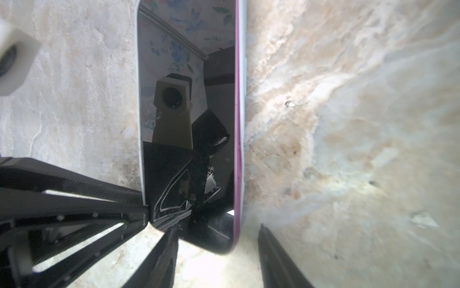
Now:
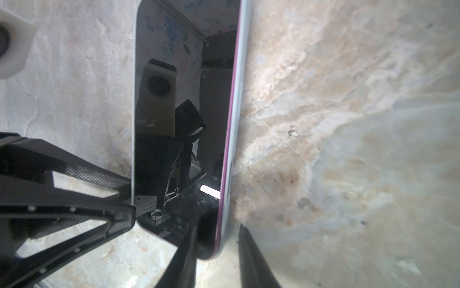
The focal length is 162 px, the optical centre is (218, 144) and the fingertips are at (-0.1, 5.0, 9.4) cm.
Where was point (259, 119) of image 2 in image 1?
[255, 96]
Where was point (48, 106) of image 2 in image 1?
[52, 120]
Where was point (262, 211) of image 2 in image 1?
[268, 188]
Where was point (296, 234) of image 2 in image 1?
[305, 206]
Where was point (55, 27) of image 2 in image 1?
[56, 43]
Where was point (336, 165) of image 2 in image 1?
[336, 127]
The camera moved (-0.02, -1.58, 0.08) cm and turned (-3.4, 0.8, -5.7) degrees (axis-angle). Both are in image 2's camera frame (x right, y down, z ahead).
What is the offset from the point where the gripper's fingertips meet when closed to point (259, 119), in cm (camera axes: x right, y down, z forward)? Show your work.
Match in image 1: (255, 96)
Lens distortion: small
Corrected for the turn = (255, 96) rotated by (3.4, -0.8, 5.7) degrees = (258, 89)
Disparity in y = 89 - 119 = -30 px
Pixels from centre = 89 - 144 = -55 px
Depth = (focal length * move down - pixels from centre * move ahead) / disparity = (162 * (-1.58) - (-55) * 0.08) / (-30) = (-255.96 - (-4.4)) / (-30) = -251.56 / (-30) = 8.4 cm
Right of the camera = (x - centre x) * depth / focal length = (259 - 218) * 8.4 / 162 = 2.1 cm
Down from the camera = (y - centre y) * depth / focal length = (119 - 144) * 8.4 / 162 = -1.3 cm
From the fingertips = (right, down, depth) - fingertips = (2.1, -1.3, 8.4) - (-0.1, 5.0, 9.4) = (2.2, -6.3, -1.0) cm
Would closing now pinch that exact spot? no
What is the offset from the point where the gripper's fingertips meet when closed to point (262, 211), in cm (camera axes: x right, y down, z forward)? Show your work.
Match in image 1: (268, 188)
Lens distortion: small
Corrected for the turn = (268, 188) rotated by (3.4, -0.8, 5.7) degrees = (261, 182)
Disparity in y = 182 - 211 = -29 px
Pixels from centre = 182 - 144 = 38 px
Depth = (focal length * move down - pixels from centre * move ahead) / disparity = (162 * (-1.58) - 38 * 0.08) / (-29) = (-255.96 - 3.04) / (-29) = -259 / (-29) = 8.9 cm
Right of the camera ~ 2.5 cm
Down from the camera ~ 3.5 cm
From the fingertips = (right, down, depth) - fingertips = (2.5, 3.5, 8.9) - (-0.1, 5.0, 9.4) = (2.6, -1.5, -0.5) cm
Would closing now pinch that exact spot? maybe
